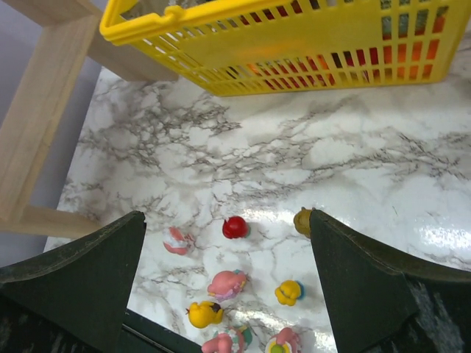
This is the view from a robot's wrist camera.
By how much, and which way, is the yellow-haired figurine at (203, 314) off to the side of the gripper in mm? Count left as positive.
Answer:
43
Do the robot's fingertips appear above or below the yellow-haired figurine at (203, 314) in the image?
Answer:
above
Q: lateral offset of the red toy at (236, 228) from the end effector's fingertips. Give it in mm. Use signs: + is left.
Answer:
-6
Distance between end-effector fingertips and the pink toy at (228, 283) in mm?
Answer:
288
